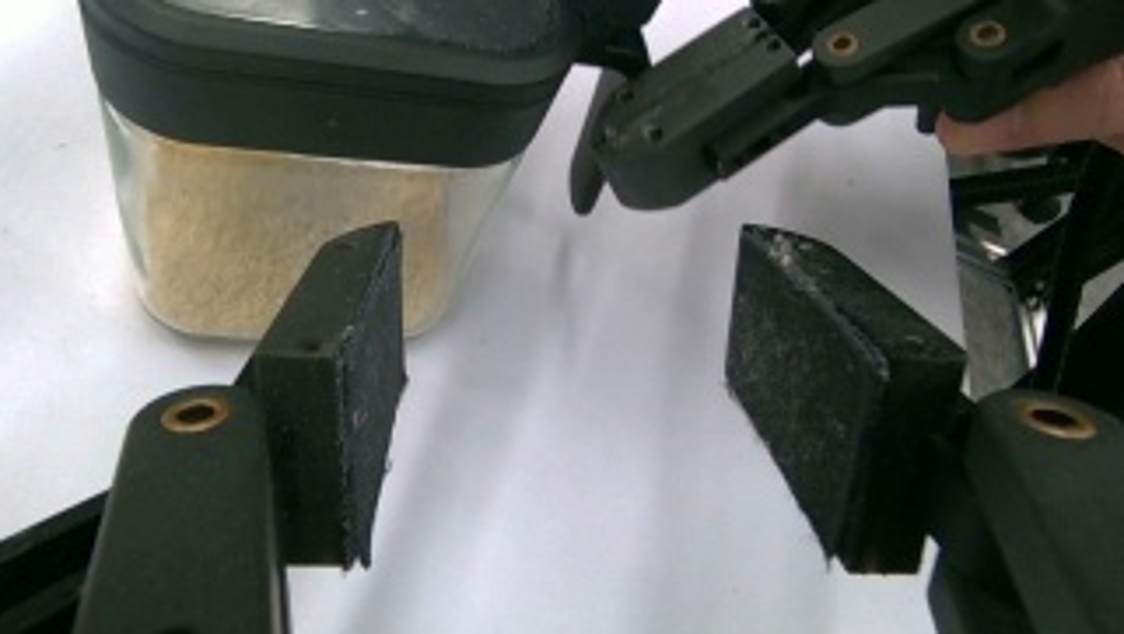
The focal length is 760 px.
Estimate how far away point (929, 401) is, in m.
0.073
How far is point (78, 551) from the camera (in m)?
0.066
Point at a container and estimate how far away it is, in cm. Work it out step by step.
Pixel: (337, 33)
Edges: (103, 96), (551, 96)
Size in the image = 551 − 103 = 448 px
Physical size ≈ 6.9 cm
Distance = focal length × physical size / size in the image = 760 × 6.9 / 448 = 11.7 cm
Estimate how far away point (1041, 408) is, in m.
0.069
